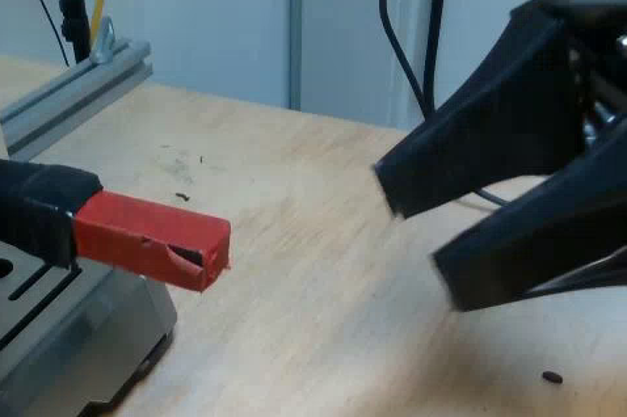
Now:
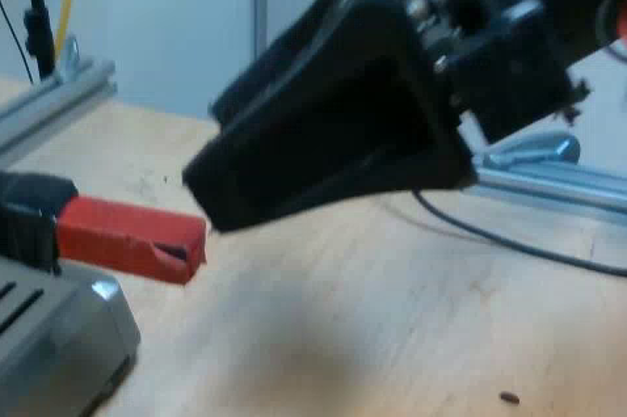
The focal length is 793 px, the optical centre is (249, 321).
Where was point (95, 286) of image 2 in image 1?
hidden
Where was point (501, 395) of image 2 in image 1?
[543, 374]
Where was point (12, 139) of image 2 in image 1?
[49, 121]
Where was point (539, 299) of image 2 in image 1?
hidden
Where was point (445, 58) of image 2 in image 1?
moved
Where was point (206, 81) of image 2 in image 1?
[241, 63]
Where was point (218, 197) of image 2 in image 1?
moved
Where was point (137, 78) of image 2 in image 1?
[172, 60]
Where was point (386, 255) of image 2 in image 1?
[424, 232]
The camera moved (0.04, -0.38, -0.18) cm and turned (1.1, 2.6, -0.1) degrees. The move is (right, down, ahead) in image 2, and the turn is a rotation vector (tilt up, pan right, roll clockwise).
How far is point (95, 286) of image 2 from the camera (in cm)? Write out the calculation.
Same point in image 1: hidden, so can't triangulate
Estimated depth ≈ 39.7 cm
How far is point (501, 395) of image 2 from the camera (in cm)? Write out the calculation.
Same point in image 1: (543, 374)
Lens distortion: small
Without the rotation = (543, 374) rotated by (-1.1, -2.6, 0.1) degrees = (503, 389)
Shift in y = 389 - 395 = -6 px, too small to triangulate
Estimated depth ≈ 42.0 cm
